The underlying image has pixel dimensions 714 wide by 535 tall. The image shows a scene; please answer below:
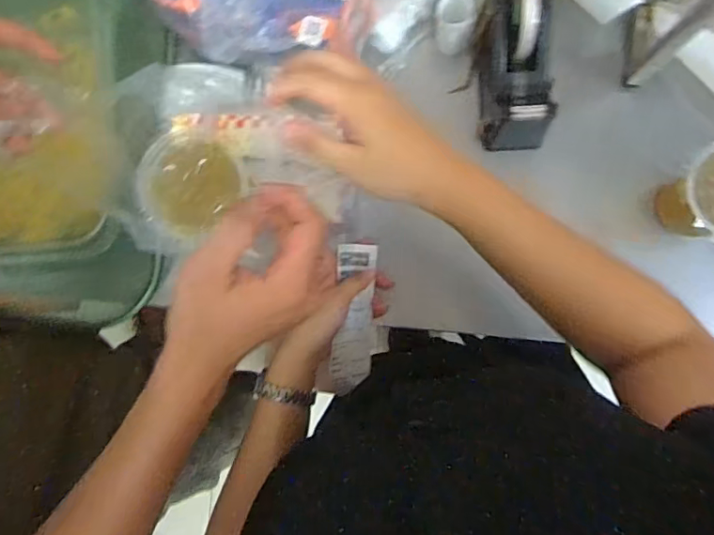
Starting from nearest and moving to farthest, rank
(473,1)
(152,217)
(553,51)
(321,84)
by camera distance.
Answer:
(321,84) → (152,217) → (473,1) → (553,51)

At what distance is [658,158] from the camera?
1.845 feet

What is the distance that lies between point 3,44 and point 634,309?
474mm

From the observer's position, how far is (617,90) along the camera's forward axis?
1.921ft

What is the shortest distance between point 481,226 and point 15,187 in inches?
18.64

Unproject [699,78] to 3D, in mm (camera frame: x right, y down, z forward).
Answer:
(345, -191, 549)

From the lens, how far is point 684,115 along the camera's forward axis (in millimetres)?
553

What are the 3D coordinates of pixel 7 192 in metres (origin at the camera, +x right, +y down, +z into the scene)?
(-0.358, -0.076, 0.557)

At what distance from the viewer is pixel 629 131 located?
57.9cm

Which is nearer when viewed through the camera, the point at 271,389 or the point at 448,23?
the point at 271,389

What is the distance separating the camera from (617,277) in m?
0.378

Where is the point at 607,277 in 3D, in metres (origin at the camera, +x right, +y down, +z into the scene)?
(0.174, 0.007, 0.379)

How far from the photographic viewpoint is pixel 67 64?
1.961 feet

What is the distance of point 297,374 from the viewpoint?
0.494 m

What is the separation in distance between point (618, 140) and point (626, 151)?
0.049 feet

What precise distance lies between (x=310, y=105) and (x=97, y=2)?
0.353 meters

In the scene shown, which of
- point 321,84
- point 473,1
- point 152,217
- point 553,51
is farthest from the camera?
point 553,51

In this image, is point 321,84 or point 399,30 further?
point 399,30

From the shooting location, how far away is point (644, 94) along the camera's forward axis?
22.52 inches

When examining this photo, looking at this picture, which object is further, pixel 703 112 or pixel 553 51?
pixel 553 51

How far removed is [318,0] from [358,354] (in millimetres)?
339

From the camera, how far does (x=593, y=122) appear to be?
59.6 centimetres

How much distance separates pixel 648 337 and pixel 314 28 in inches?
14.83
